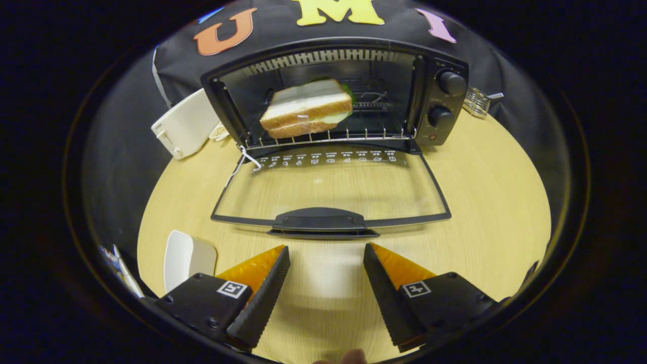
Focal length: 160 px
**From the camera, how far is point (412, 168)? Reply in plain English.**
About 22.3 cm from the camera.

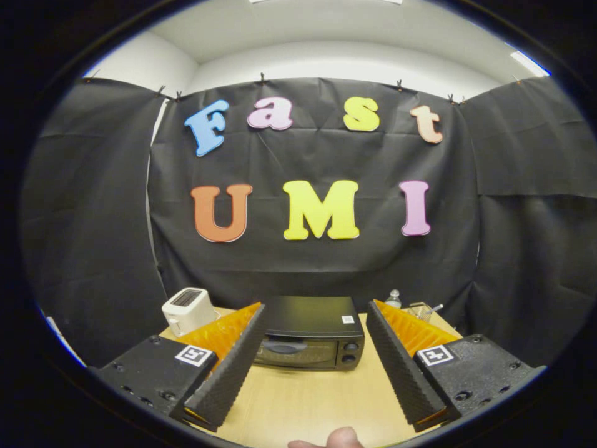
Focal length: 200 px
**From the camera, how far is the black toaster oven located at (312, 333)? Reply in plain English.**
About 42.2 cm from the camera.

